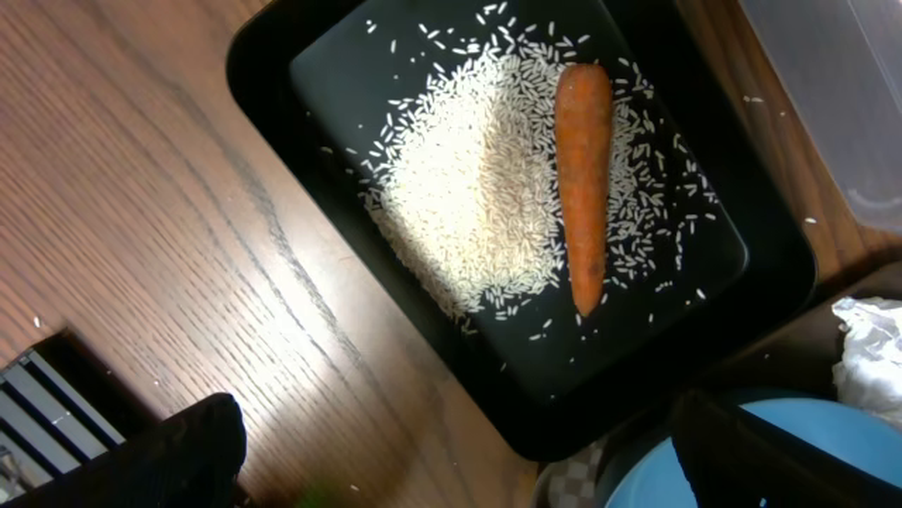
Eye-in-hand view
Express the orange carrot's location in a fingertip-centered frame whose axes match the camera (x right, y down, z forward). Units: centimeters.
(6.3, -10.5, 12.3)
